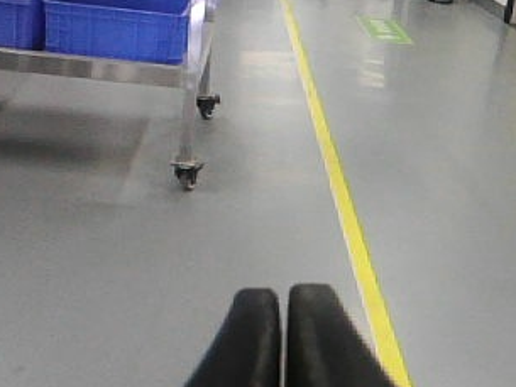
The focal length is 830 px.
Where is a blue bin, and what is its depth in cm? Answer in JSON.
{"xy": [93, 21], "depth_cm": 236.3}
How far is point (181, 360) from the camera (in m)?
1.72
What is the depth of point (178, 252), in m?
2.15
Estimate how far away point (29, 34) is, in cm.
235.1
